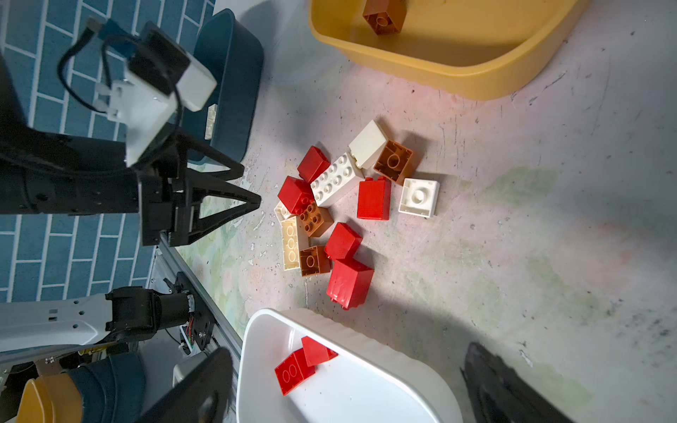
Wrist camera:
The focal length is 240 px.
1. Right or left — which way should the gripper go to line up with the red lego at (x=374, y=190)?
Right.
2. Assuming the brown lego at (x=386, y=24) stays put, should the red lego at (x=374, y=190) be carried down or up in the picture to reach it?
Up.
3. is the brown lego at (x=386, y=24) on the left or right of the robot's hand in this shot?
Right.
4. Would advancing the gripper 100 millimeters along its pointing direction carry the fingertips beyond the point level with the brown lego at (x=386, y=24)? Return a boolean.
False
